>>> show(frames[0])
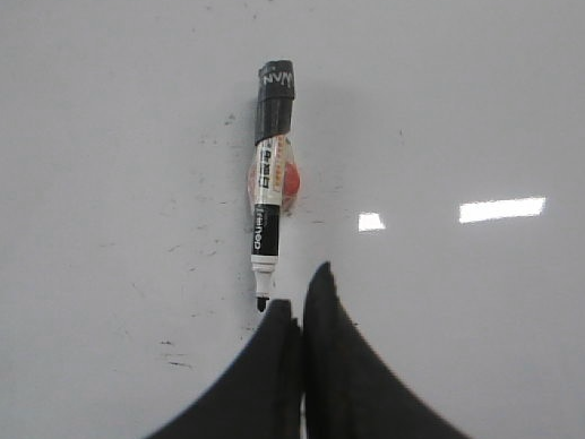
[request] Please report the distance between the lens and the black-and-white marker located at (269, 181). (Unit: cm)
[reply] 30.4cm
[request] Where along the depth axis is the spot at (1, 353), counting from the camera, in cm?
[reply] 33.2cm
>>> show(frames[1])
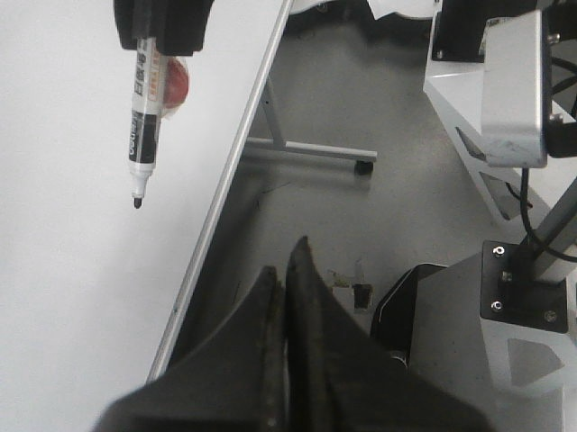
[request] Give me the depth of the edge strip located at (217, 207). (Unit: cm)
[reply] 54.7cm
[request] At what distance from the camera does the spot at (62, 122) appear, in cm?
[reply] 42.9cm
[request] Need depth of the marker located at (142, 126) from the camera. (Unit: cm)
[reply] 22.3cm
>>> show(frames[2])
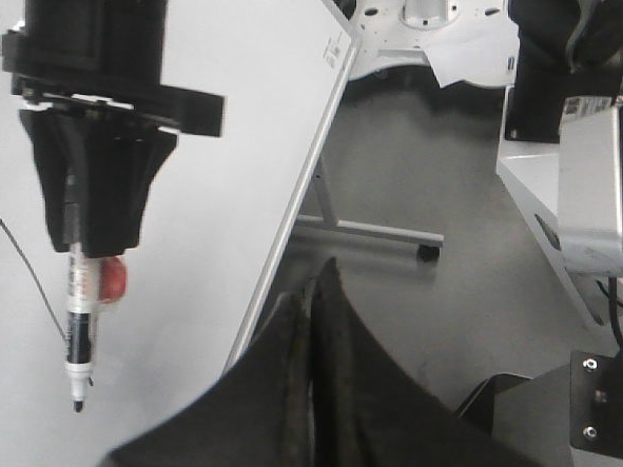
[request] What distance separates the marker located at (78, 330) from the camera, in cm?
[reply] 26.2cm
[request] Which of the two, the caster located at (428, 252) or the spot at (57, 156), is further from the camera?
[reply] the caster located at (428, 252)
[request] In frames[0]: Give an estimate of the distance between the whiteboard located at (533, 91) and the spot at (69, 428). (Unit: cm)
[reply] 33.3cm
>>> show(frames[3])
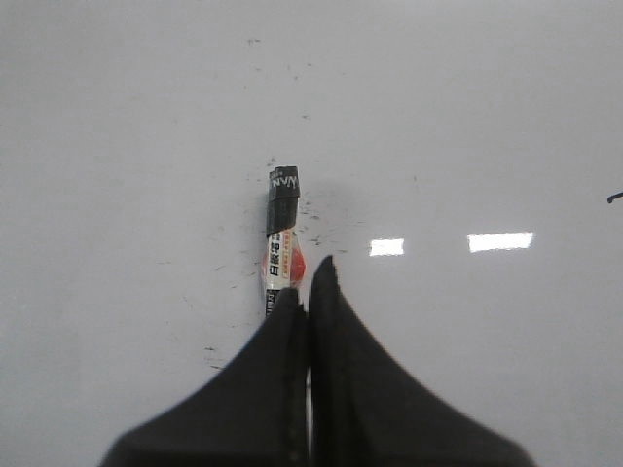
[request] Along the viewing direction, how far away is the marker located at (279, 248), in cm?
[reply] 30.7cm
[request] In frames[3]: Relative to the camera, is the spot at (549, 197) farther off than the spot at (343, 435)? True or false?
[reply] true
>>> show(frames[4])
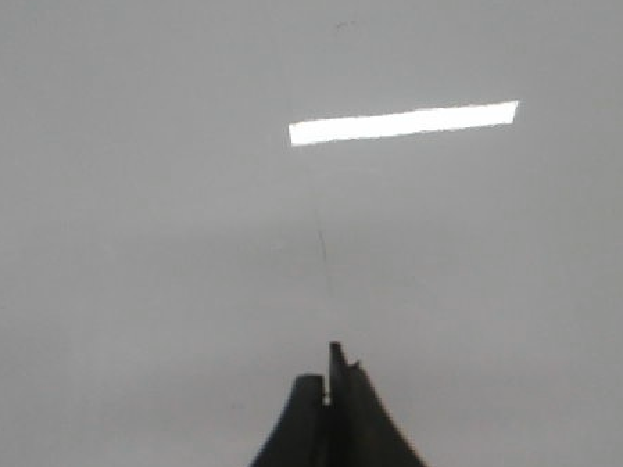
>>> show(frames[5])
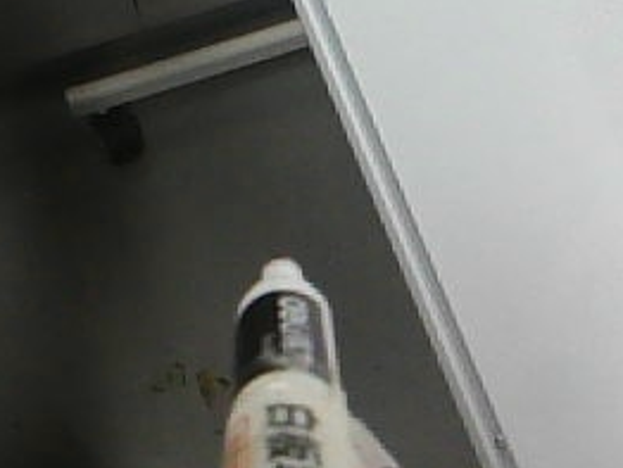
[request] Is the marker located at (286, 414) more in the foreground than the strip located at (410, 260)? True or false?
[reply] true
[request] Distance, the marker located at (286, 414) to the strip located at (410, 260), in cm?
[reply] 37.0cm
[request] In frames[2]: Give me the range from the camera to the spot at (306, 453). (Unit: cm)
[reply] 7.0cm
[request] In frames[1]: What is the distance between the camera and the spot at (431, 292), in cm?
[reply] 86.3cm
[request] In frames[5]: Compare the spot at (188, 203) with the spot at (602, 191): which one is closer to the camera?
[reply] the spot at (602, 191)
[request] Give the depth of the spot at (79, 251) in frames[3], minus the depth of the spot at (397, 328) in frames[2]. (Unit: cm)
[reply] -99.7cm
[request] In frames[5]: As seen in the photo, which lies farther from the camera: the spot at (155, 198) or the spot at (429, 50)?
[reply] the spot at (155, 198)
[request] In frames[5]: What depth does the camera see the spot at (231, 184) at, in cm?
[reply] 124.8cm
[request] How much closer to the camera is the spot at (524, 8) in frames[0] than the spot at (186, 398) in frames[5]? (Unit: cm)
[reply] 82.7cm
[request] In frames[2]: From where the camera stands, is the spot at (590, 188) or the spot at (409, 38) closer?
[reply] the spot at (590, 188)
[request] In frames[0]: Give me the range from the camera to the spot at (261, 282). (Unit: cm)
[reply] 30.6cm
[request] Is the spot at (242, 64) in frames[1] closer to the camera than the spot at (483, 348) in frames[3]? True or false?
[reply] false
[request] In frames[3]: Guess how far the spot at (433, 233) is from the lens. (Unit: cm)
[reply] 32.9cm
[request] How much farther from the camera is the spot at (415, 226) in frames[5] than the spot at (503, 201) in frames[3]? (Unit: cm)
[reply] 17.3cm
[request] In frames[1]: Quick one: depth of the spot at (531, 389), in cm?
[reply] 43.4cm
